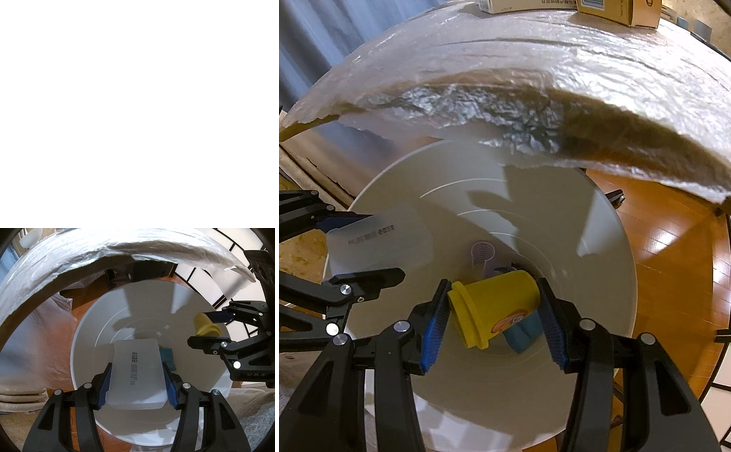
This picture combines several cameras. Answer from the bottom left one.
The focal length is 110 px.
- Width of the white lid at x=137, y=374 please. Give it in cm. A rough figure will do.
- About 5 centimeters across.
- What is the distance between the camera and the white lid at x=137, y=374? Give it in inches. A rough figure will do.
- Its depth is about 4 inches.
